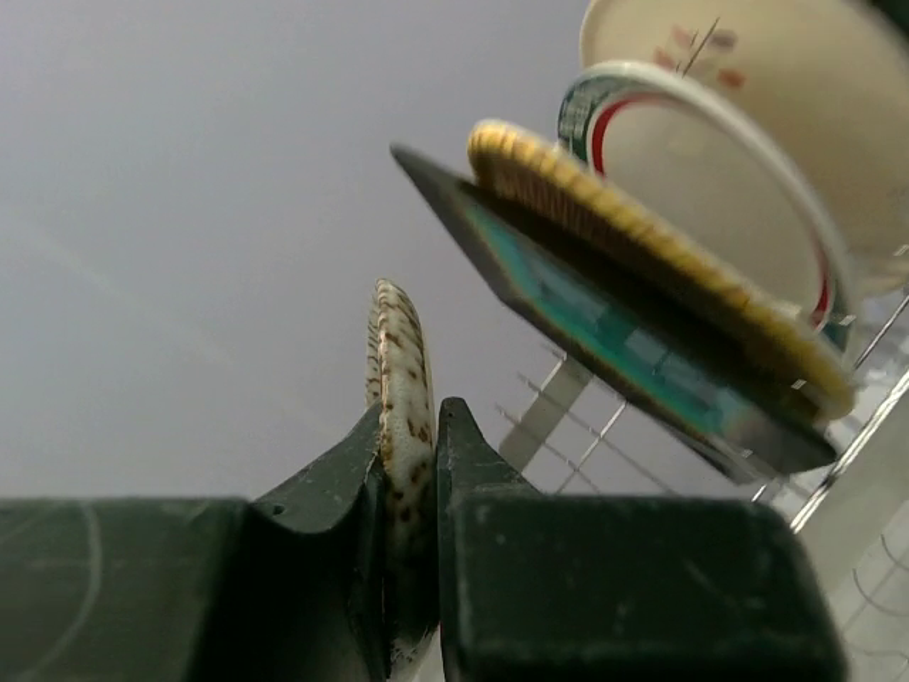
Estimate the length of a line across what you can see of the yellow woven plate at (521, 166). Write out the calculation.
Actual size ≈ 18.0 cm
Opposite edges: (471, 133), (853, 391)
Size in pixels = √((853 − 471)² + (391 − 133)²) = 461 px
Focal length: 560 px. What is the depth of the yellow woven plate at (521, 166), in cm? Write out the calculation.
Distance = focal length × actual size ÷ size in pixels = 560 × 18.0 ÷ 461 = 21.9 cm
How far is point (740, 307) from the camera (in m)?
0.20
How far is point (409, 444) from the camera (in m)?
0.10
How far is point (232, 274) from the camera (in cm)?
52.2
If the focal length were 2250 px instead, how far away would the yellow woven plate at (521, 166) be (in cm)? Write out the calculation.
Distance = focal length × actual size ÷ size in pixels = 2250 × 18.0 ÷ 461 = 87.9 cm
